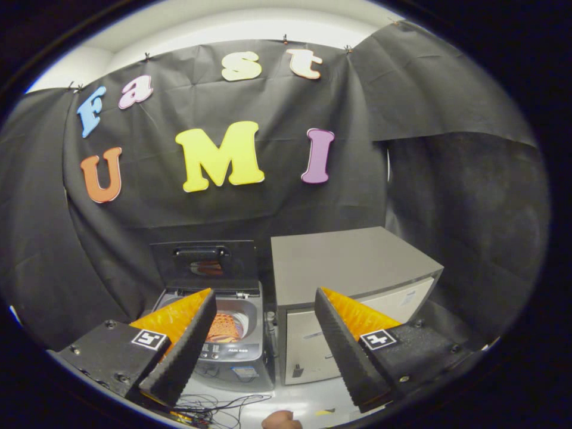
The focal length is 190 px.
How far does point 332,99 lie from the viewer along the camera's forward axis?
752 mm

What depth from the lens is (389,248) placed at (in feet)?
1.523

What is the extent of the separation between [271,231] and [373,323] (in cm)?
80.6

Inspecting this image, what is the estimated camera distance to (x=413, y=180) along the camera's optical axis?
2.229ft

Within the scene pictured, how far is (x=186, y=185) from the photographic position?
2.403ft

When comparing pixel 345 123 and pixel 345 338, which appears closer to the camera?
pixel 345 338

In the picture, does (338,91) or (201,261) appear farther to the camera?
(338,91)

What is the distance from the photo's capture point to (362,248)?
48.3 centimetres

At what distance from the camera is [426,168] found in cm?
59.0

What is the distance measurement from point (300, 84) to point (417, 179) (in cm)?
71.4

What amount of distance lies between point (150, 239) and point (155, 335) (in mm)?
958

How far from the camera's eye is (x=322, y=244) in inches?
20.68

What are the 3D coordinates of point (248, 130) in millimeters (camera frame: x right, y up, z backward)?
(-148, 401, -719)

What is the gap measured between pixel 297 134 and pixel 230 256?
631 millimetres

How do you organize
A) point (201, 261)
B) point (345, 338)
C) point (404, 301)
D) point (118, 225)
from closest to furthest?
point (345, 338) → point (404, 301) → point (201, 261) → point (118, 225)

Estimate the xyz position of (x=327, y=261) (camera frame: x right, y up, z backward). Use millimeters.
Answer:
(99, -127, -435)

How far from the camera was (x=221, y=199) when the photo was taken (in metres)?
0.793

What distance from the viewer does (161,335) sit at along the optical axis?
0.058 m

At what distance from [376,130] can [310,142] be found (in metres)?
0.339

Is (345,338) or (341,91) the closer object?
(345,338)

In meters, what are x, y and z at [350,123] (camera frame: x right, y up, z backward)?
(0.318, 0.498, -0.788)

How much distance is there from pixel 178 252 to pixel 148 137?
0.620 metres

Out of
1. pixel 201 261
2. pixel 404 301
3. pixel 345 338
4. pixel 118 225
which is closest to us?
pixel 345 338
